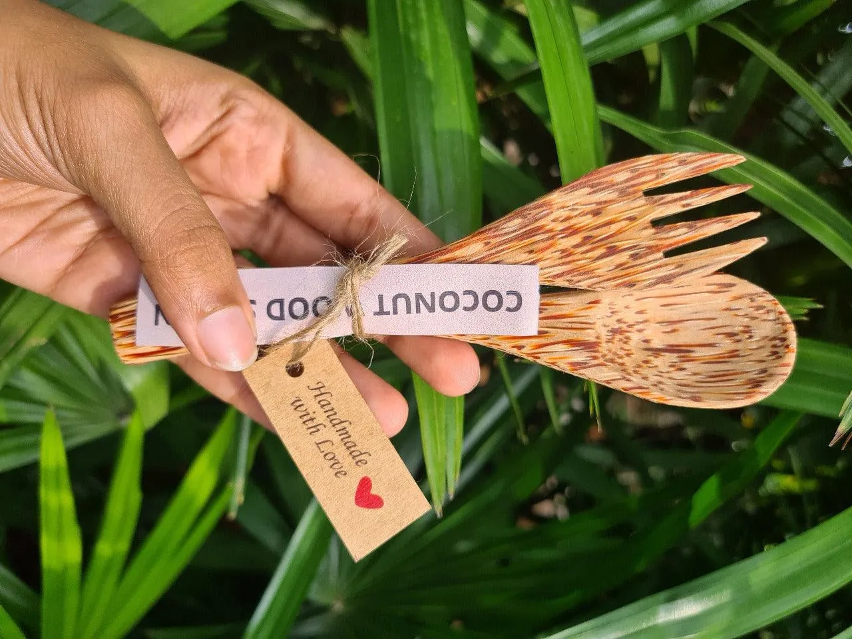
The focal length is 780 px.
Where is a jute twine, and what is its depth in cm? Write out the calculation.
Location: (344, 297)
Endpoints: (288, 367), (401, 233)
Apparent size = √((401 - 288)² + (367 - 233)²) = 175 px
Actual size ≈ 4.7 cm
Depth = focal length · actual size / apparent size = 780 · 4.7 / 175 = 20.9 cm
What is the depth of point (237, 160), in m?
0.263
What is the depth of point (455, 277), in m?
0.211
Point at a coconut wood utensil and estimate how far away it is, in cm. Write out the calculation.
Location: (632, 286)
Endpoints: (115, 307), (779, 307)
Apparent size = 779 - 115 = 664 px
Actual size ≈ 18.2 cm
Depth = focal length · actual size / apparent size = 780 · 18.2 / 664 = 21.4 cm
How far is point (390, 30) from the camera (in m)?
0.224
